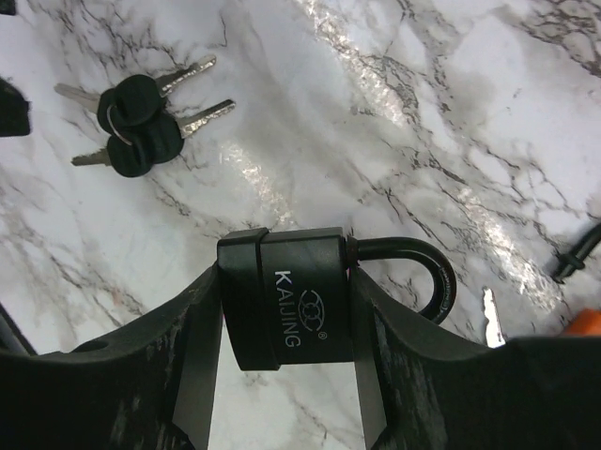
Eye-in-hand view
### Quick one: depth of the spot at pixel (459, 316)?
It's about 188 mm away.

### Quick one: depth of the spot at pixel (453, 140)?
It's about 174 mm away.

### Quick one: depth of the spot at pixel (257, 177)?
It's about 202 mm away.

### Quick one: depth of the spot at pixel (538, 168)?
It's about 167 mm away.

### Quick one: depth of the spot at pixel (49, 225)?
It's about 245 mm away.

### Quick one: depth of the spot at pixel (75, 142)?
It's about 228 mm away.

